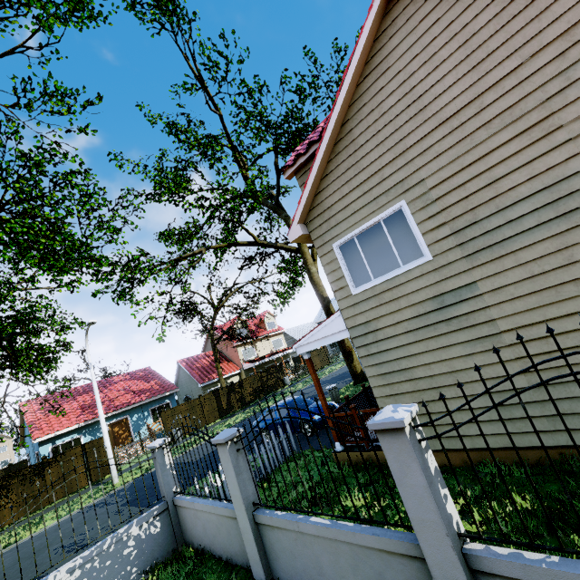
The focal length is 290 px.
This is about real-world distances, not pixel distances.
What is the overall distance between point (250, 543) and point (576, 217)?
7395 millimetres

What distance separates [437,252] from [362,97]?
3901mm

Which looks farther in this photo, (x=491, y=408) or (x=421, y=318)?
(x=421, y=318)

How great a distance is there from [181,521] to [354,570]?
5046 millimetres

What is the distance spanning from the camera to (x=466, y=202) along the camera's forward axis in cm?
541

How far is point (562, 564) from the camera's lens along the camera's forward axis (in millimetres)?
2334

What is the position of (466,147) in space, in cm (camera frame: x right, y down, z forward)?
(324, -262, 533)

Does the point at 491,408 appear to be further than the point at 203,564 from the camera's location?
No

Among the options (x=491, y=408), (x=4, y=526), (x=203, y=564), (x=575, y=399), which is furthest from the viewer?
(x=4, y=526)

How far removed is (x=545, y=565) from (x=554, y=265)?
4135mm

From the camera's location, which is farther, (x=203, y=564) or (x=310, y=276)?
(x=310, y=276)

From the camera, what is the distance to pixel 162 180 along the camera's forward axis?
20.4m

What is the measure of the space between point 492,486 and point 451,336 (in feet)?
8.46

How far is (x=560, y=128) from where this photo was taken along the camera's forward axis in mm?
4504

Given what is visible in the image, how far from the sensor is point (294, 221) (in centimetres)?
779

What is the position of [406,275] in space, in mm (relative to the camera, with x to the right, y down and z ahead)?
(2510, -322, 6250)

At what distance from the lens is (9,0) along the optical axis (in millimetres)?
7992

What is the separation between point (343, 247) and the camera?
23.8 feet

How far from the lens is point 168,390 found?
89.2 ft

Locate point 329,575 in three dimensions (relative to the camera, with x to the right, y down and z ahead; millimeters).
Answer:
(534, 3862, 3930)

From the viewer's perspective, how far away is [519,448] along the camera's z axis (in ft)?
17.1

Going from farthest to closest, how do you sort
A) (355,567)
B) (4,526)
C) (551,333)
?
(4,526) → (355,567) → (551,333)

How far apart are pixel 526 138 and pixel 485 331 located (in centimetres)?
333
